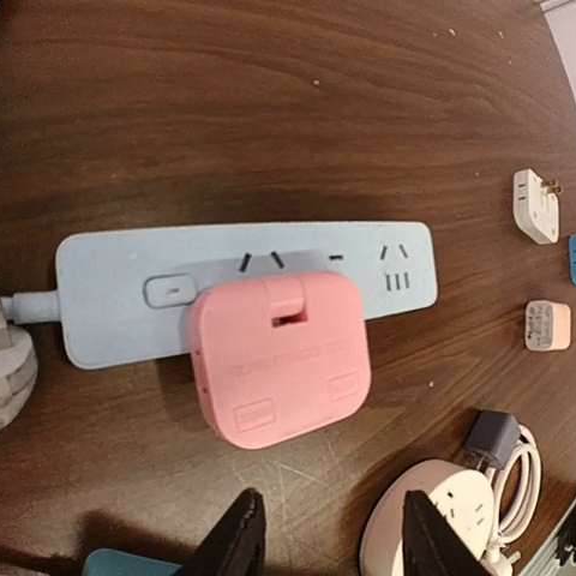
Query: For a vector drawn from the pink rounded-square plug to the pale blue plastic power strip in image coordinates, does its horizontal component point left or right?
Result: left
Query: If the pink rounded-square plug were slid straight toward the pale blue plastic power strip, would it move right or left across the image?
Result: left
